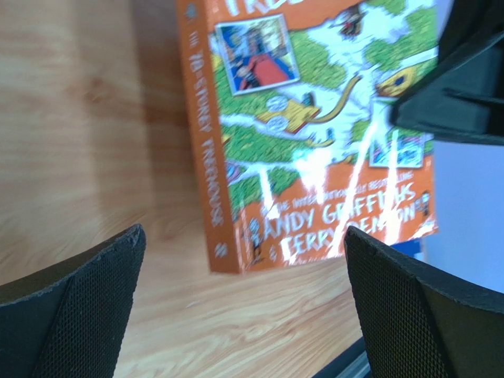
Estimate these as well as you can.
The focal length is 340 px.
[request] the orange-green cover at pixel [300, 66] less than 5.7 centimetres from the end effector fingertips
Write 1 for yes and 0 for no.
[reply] 0
